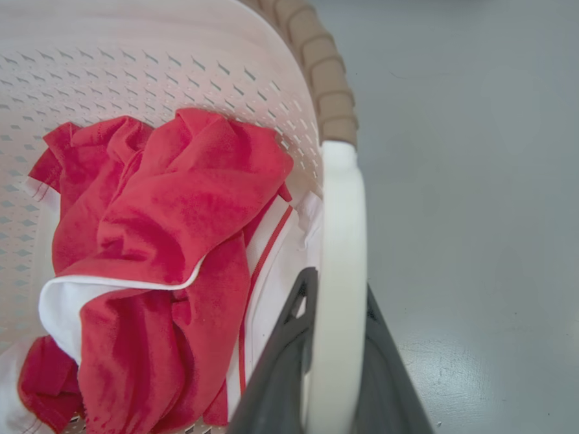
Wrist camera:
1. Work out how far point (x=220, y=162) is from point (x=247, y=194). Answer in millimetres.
roughly 24mm
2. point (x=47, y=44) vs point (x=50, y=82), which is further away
Point (x=50, y=82), by depth.
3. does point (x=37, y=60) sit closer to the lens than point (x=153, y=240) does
nope
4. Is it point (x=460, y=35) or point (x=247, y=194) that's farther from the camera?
Looks like point (x=460, y=35).
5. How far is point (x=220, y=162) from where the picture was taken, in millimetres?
Roughly 167mm from the viewpoint.
